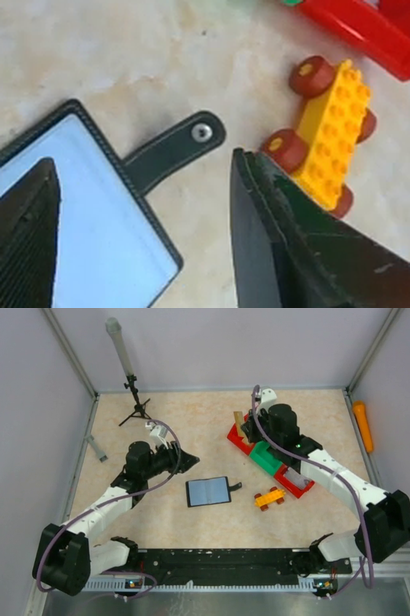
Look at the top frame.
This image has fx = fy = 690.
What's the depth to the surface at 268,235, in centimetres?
Looks like 10.3 centimetres.

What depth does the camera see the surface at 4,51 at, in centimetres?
Somewhere near 31.7 centimetres.

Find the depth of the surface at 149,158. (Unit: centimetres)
Approximately 35.4 centimetres.

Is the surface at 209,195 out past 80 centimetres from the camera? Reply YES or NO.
NO

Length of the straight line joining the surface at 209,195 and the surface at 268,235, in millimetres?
Looks like 285 millimetres.

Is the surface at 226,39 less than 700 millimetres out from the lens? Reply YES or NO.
YES

